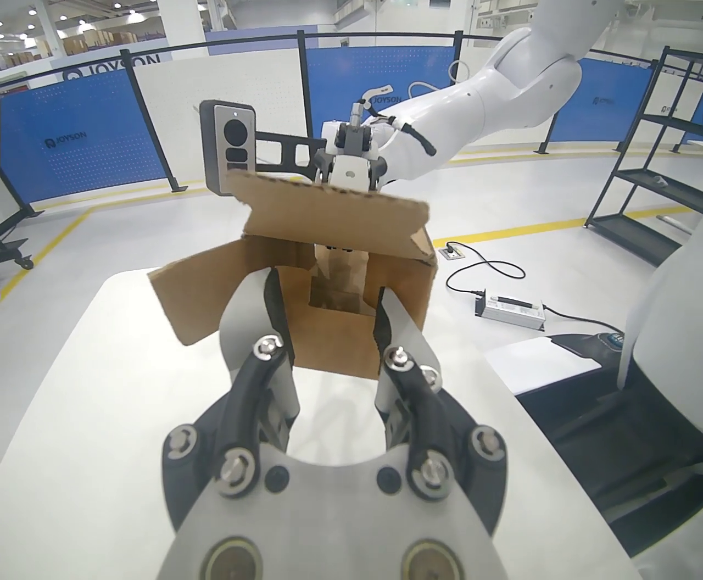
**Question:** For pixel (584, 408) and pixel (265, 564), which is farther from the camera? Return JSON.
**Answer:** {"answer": "pixel (584, 408)"}

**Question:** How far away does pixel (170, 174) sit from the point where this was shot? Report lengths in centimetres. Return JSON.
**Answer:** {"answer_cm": 260}

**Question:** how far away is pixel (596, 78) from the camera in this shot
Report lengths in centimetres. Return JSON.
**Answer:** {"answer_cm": 264}

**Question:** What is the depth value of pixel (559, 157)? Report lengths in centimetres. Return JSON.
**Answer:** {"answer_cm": 297}

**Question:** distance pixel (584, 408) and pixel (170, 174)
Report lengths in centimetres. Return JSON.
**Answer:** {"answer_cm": 337}

